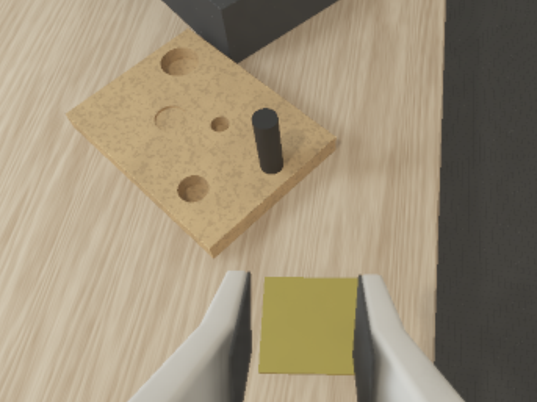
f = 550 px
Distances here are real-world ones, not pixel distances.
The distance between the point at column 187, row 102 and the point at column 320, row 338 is 23.6 cm.
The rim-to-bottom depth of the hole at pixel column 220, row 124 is 1.1 cm.
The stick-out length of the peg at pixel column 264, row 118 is 5.8 cm.
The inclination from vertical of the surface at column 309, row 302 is 90 degrees.
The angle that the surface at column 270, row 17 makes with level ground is 90 degrees.
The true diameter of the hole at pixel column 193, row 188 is 2.5 cm.
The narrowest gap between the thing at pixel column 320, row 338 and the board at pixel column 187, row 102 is 4.1 cm.
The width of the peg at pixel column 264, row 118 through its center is 1.9 cm.
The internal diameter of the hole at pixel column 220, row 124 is 1.7 cm.
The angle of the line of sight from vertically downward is 31 degrees.
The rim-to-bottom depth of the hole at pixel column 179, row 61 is 1.4 cm.
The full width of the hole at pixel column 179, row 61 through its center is 3.5 cm.
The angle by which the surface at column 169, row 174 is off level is 0 degrees.
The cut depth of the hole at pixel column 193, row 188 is 1.4 cm.
